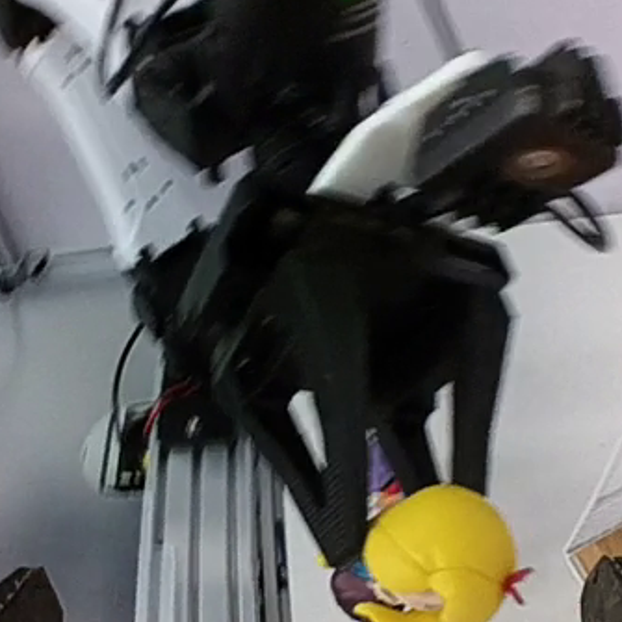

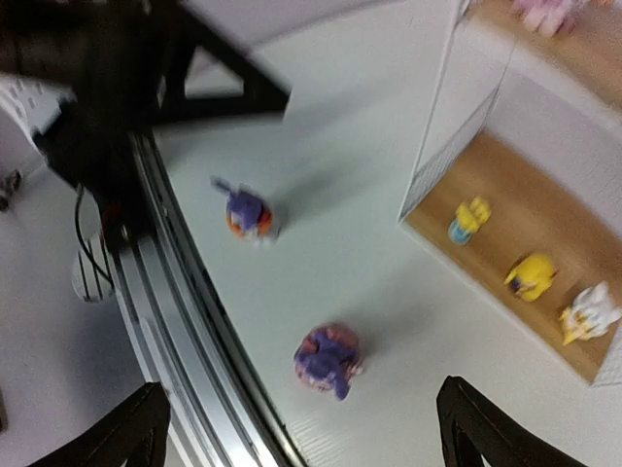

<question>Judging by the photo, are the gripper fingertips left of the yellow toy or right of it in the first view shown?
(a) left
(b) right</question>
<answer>(a) left</answer>
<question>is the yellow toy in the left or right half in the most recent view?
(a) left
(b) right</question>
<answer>(b) right</answer>
